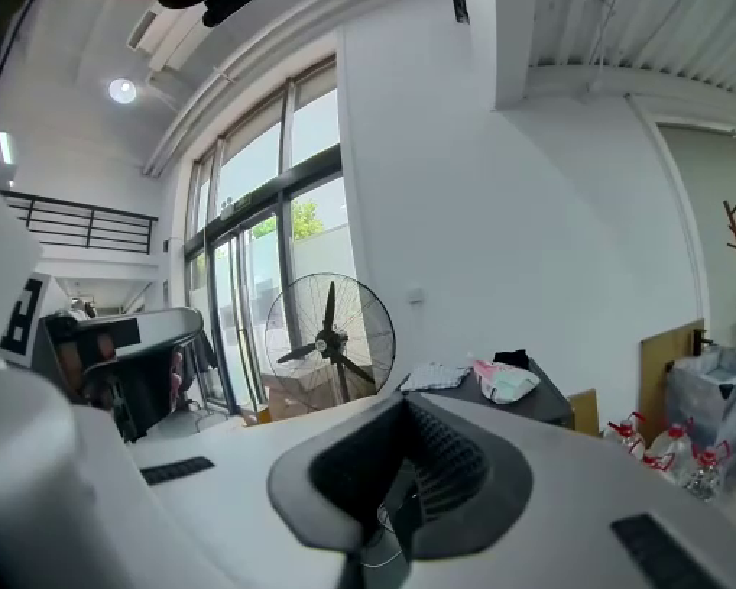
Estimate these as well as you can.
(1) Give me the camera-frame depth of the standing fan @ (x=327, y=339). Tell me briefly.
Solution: 1.33m.
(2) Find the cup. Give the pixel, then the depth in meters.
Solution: I'd need a view that shows the cup, and this one doesn't.
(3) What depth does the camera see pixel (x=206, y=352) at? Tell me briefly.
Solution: 3.03m.
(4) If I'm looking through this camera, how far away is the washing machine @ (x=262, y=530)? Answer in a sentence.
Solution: I don't see the washing machine anywhere in the frame.
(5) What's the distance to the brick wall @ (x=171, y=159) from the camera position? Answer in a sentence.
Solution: I don't see the brick wall anywhere in the frame.
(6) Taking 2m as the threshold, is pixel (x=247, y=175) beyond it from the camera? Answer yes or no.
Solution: Yes
